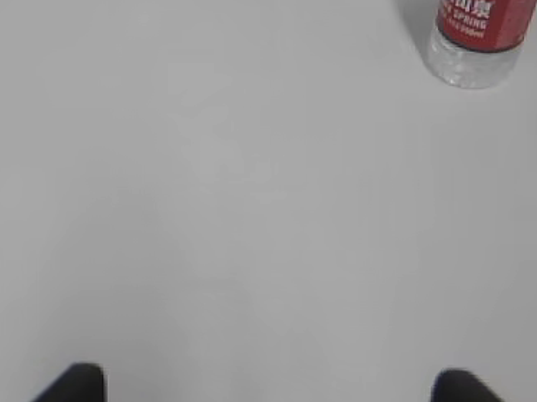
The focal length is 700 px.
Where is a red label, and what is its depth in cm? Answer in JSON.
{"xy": [481, 17], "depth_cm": 45.1}
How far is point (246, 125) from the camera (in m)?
0.479
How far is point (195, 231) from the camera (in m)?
0.421
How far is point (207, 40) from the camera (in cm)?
54.0
